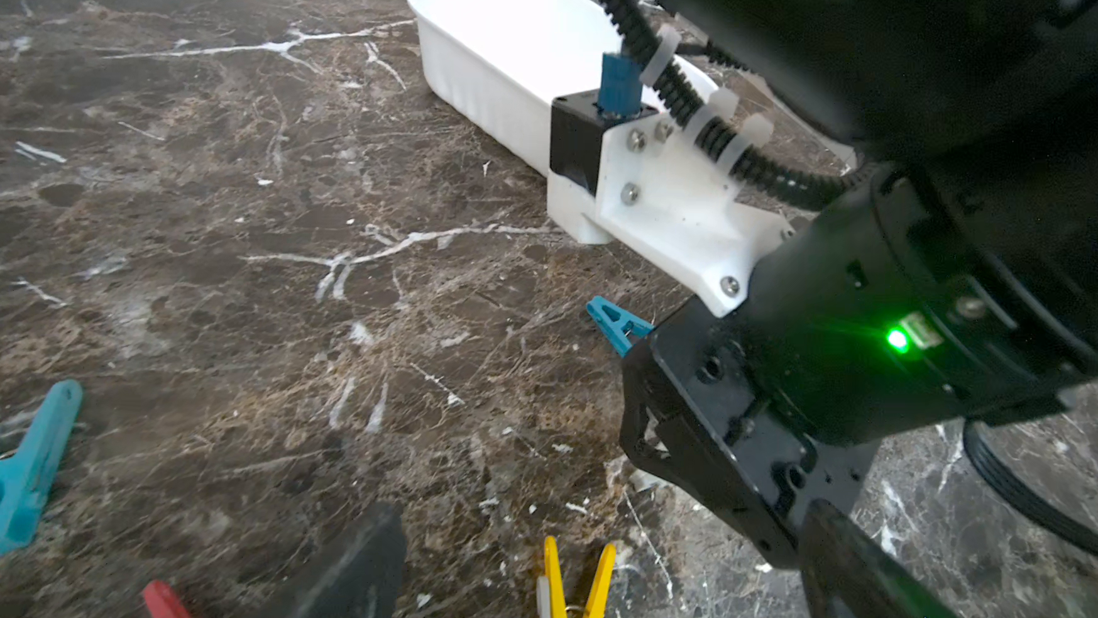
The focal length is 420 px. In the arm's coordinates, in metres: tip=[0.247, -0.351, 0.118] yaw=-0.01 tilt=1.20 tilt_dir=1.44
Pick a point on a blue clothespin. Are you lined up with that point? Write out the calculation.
Blue clothespin: at (616, 322)
Spot straight below the gripper: (524, 595)
Gap right in the picture ~ 0.041 m
Gap up in the picture ~ 0.129 m
Picture right, in the arm's axes = (cos(yaw), sin(yaw)) = (cos(-0.01), sin(-0.01)) = (1.000, -0.010)
Picture up, in the arm's axes = (-sin(yaw), cos(yaw)) = (0.010, 1.000)
Move = gap right * picture right + gap up * picture up = 0.041 * (1.000, -0.010) + 0.129 * (0.010, 1.000) = (0.042, 0.129) m
New position = tip + move = (0.247, -0.351) + (0.042, 0.129) = (0.289, -0.222) m
Length of the move = sqrt(0.042**2 + 0.129**2) = 0.136 m
Lined up (within 0.02 m)? 0.136 >= 0.02, so no
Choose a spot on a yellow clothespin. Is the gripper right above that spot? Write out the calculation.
Yellow clothespin: at (575, 604)
Spot straight below the gripper: (524, 595)
Gap right in the picture ~ 0.022 m
Gap up in the picture ~ -0.003 m
Picture right, in the arm's axes = (cos(yaw), sin(yaw)) = (cos(-0.01), sin(-0.01)) = (1.000, -0.010)
Picture up, in the arm's axes = (-sin(yaw), cos(yaw)) = (0.010, 1.000)
Move = gap right * picture right + gap up * picture up = 0.022 * (1.000, -0.010) + (-0.003) * (0.010, 1.000) = (0.022, -0.003) m
New position = tip + move = (0.247, -0.351) + (0.022, -0.003) = (0.269, -0.354) m
Length of the move = sqrt(0.022**2 + (-0.003)**2) = 0.022 m
Lined up (within 0.02 m)? 0.022 >= 0.02, so no
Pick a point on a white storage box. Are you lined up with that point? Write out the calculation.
White storage box: at (496, 41)
Spot straight below the gripper: (524, 595)
Gap right in the picture ~ -0.076 m
Gap up in the picture ~ 0.414 m
Picture right, in the arm's axes = (cos(yaw), sin(yaw)) = (cos(-0.01), sin(-0.01)) = (1.000, -0.010)
Picture up, in the arm's axes = (-sin(yaw), cos(yaw)) = (0.010, 1.000)
Move = gap right * picture right + gap up * picture up = -0.076 * (1.000, -0.010) + 0.414 * (0.010, 1.000) = (-0.072, 0.415) m
New position = tip + move = (0.247, -0.351) + (-0.072, 0.415) = (0.175, 0.064) m
Length of the move = sqrt((-0.072)**2 + 0.415**2) = 0.421 m
Lined up (within 0.02 m)? 0.421 >= 0.02, so no
